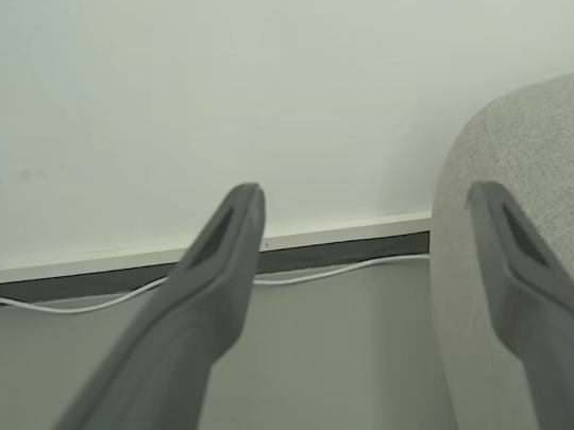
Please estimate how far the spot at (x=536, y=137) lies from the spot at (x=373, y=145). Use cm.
27.9 cm.
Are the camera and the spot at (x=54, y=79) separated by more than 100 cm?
No.
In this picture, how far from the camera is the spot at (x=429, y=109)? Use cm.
54.5 cm.
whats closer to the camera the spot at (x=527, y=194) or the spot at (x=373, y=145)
The spot at (x=527, y=194).
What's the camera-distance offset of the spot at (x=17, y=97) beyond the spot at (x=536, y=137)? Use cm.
24.4 cm.
